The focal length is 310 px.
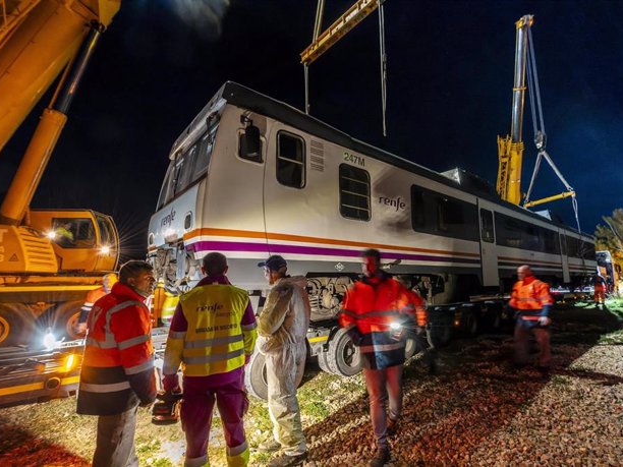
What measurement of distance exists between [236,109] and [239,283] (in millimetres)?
2156

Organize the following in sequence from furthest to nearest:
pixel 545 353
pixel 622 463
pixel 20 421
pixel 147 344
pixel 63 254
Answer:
pixel 63 254
pixel 545 353
pixel 20 421
pixel 622 463
pixel 147 344

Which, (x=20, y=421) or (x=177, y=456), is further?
(x=20, y=421)

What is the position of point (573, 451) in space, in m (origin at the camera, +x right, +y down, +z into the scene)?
(2.31, 1.92, 2.76)

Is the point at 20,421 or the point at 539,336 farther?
the point at 539,336

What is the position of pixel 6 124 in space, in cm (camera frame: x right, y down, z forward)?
(-569, -203, 581)

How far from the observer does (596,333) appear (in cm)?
822

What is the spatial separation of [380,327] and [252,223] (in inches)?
76.6

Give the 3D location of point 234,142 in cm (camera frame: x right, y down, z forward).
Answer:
(-94, -111, 383)

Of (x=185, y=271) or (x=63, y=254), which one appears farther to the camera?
(x=63, y=254)

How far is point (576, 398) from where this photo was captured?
12.8 ft

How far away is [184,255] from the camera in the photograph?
3.93m

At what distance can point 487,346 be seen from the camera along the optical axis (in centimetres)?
708

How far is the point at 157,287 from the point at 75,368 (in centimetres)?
202

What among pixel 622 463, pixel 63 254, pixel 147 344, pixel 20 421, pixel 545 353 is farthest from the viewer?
pixel 63 254

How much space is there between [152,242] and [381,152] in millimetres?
4327

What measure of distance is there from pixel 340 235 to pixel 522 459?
10.4ft

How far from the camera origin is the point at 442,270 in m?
6.91

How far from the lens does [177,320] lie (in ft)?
7.13

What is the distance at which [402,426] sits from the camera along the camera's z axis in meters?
3.26

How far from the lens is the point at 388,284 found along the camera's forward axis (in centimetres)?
296

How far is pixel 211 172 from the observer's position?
11.8ft

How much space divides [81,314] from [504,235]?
10.8m
